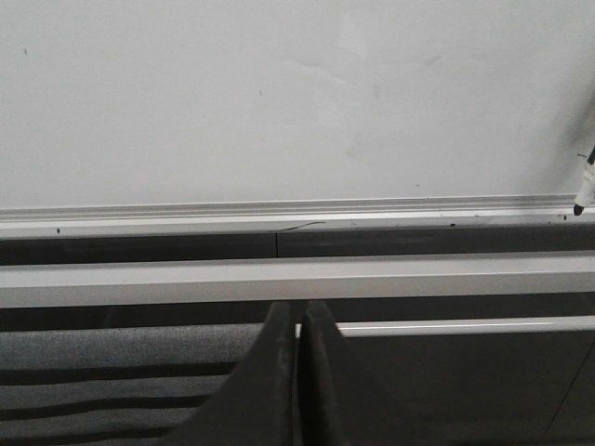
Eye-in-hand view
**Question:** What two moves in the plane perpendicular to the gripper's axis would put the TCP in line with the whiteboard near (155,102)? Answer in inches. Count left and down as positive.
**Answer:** [2.6, -1.6]

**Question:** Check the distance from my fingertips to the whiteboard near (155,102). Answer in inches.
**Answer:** 5.9

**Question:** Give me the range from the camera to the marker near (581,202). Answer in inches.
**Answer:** 9.4

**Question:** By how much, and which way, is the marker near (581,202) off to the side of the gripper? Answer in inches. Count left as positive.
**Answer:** -5.8

